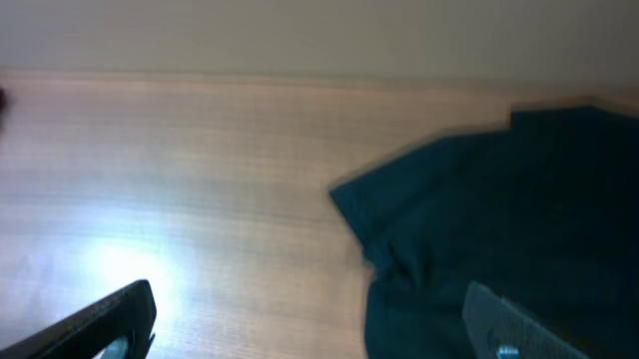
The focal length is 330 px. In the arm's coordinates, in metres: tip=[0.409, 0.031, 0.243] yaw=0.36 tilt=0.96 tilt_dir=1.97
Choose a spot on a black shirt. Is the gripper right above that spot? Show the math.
Black shirt: pixel (499, 200)
Spot straight below the gripper: (331, 347)
Offset right in the image ≈ 0.190 m
Offset up in the image ≈ 0.145 m
Image right, in the arm's axes = (cos(yaw), sin(yaw)) = (cos(0.36), sin(0.36)) = (0.936, 0.352)
Image up, in the arm's axes = (-sin(yaw), cos(yaw)) = (-0.352, 0.936)
Move = offset right · image right + offset up · image up = 0.190 · (0.936, 0.352) + 0.145 · (-0.352, 0.936) = (0.127, 0.203) m
Target = tip + move = (0.409, 0.031) + (0.127, 0.203) = (0.536, 0.234) m
Distance to move = √(0.127² + 0.203²) = 0.239 m
Lined up (within 0.02 m)? 0.239 ≥ 0.02, so no
